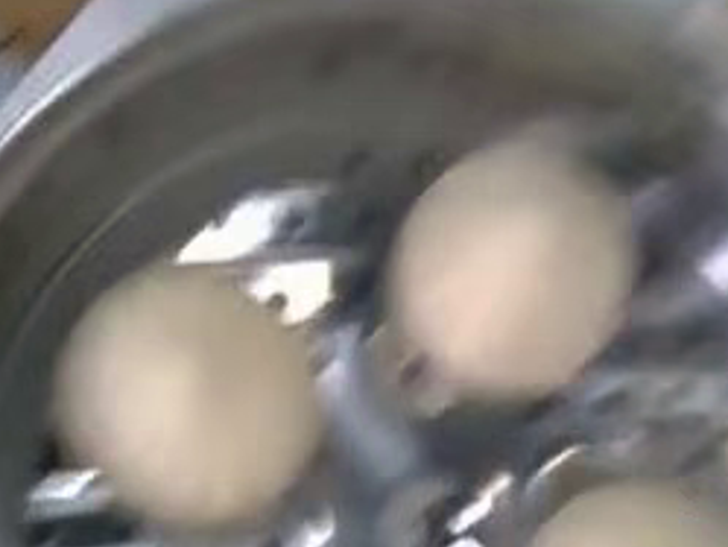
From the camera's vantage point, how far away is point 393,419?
0.987 feet

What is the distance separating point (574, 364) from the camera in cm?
29.3

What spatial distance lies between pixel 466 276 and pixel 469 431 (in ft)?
0.170

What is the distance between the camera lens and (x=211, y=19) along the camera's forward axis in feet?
0.869

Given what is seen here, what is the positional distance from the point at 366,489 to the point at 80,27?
0.992ft

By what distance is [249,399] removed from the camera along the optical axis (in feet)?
0.853

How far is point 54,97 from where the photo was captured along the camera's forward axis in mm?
249

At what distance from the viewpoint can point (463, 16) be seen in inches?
11.45

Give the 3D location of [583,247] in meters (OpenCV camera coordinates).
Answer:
(0.067, -0.008, 0.289)

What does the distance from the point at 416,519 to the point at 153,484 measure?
0.272 ft

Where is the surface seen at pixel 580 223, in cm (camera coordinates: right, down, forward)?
(6.6, -1.5, 29.0)

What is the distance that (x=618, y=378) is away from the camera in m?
0.310

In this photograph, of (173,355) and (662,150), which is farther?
(662,150)

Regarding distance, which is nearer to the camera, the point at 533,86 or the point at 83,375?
the point at 83,375

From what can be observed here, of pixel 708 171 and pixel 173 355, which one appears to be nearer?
pixel 173 355

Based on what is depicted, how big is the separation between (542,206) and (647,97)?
0.168 ft

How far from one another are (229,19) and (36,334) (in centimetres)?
10.9

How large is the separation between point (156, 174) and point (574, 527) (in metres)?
0.167

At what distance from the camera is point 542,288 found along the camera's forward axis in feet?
0.932

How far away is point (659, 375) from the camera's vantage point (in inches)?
12.23

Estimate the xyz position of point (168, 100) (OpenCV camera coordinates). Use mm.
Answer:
(-54, -48, 283)
